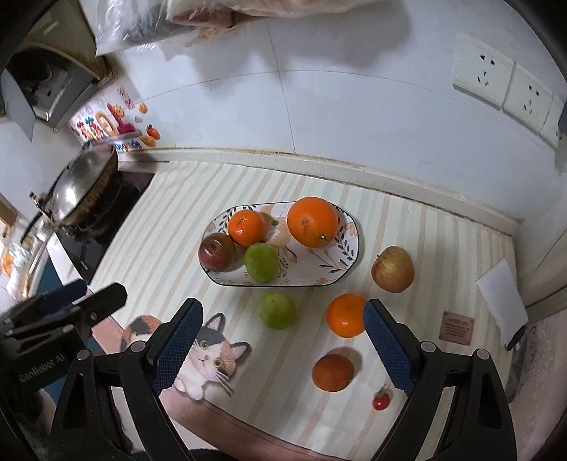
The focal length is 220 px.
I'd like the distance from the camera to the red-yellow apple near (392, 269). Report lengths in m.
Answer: 0.271m
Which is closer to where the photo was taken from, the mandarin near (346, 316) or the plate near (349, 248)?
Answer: the mandarin
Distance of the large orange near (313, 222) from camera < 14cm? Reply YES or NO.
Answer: NO
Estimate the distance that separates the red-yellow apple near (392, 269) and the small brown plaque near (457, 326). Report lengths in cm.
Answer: 17.3cm
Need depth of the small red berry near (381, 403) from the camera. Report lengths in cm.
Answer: 21.7cm
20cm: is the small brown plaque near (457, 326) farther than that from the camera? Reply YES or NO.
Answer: YES
